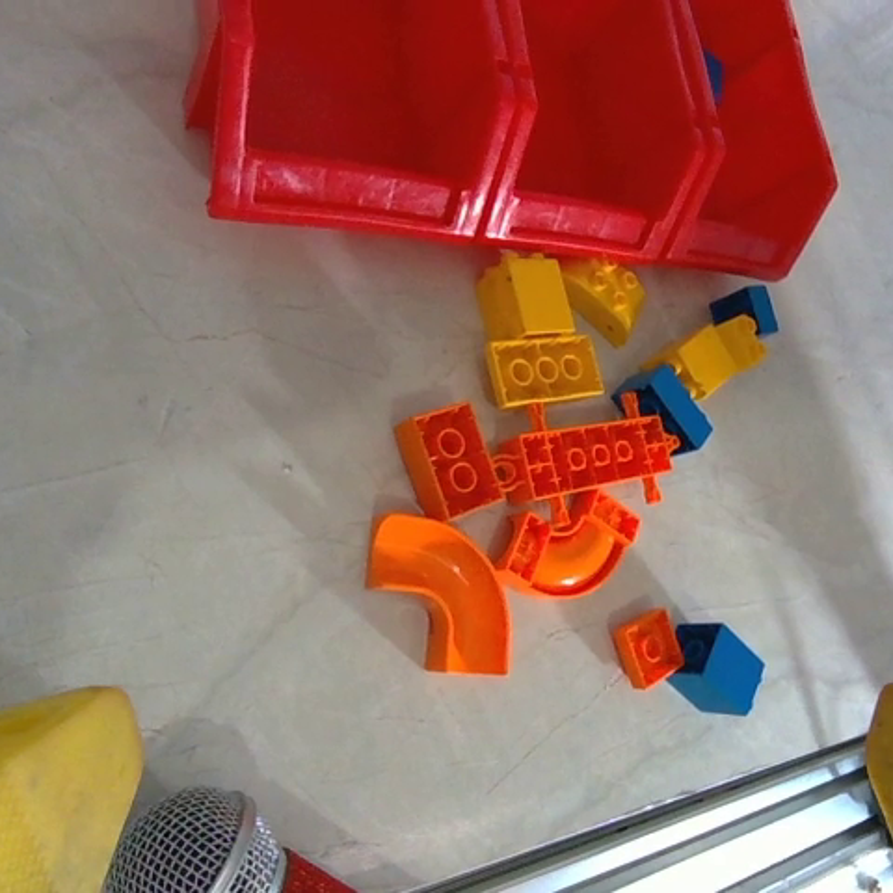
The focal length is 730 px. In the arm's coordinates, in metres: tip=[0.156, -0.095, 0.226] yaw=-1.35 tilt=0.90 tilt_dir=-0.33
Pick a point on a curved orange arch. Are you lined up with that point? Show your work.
Curved orange arch: at (421, 557)
Where the gripper would land if it went straight down: (176, 684)
Offset right in the picture: about 0.091 m
Offset up in the picture: about 0.050 m
Picture right, in the arm's axes = (cos(yaw), sin(yaw)) = (cos(-1.35), sin(-1.35)) = (0.219, -0.976)
Picture up, in the arm's axes = (-sin(yaw), cos(yaw)) = (0.976, 0.219)
Move = offset right * picture right + offset up * picture up = 0.091 * (0.219, -0.976) + 0.050 * (0.976, 0.219) = (0.069, -0.078) m
Target = tip + move = (0.156, -0.095) + (0.069, -0.078) = (0.225, -0.173) m
Distance to move = sqrt(0.069^2 + (-0.078)^2) = 0.104 m
Lined up (within 0.02 m)? 0.104 >= 0.02, so no
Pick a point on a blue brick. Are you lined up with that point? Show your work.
Blue brick: at (719, 678)
Where the gripper would land if it went straight down: (176, 684)
Offset right in the picture: about 0.252 m
Offset up in the picture: about -0.003 m
Picture right, in the arm's axes = (cos(yaw), sin(yaw)) = (cos(-1.35), sin(-1.35)) = (0.219, -0.976)
Picture up, in the arm's axes = (-sin(yaw), cos(yaw)) = (0.976, 0.219)
Move = offset right * picture right + offset up * picture up = 0.252 * (0.219, -0.976) + (-0.003) * (0.976, 0.219) = (0.052, -0.247) m
Target = tip + move = (0.156, -0.095) + (0.052, -0.247) = (0.208, -0.342) m
Distance to move = sqrt(0.052^2 + (-0.247)^2) = 0.252 m
Lined up (within 0.02 m)? 0.252 >= 0.02, so no
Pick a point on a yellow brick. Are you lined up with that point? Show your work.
Yellow brick: at (533, 371)
Where the gripper would land if it went straight down: (176, 684)
Offset right in the picture: about 0.145 m
Offset up in the picture: about 0.143 m
Picture right, in the arm's axes = (cos(yaw), sin(yaw)) = (cos(-1.35), sin(-1.35)) = (0.219, -0.976)
Picture up, in the arm's axes = (-sin(yaw), cos(yaw)) = (0.976, 0.219)
Move = offset right * picture right + offset up * picture up = 0.145 * (0.219, -0.976) + 0.143 * (0.976, 0.219) = (0.171, -0.110) m
Target = tip + move = (0.156, -0.095) + (0.171, -0.110) = (0.327, -0.205) m
Distance to move = sqrt(0.171^2 + (-0.110)^2) = 0.203 m
Lined up (within 0.02 m)? 0.203 >= 0.02, so no
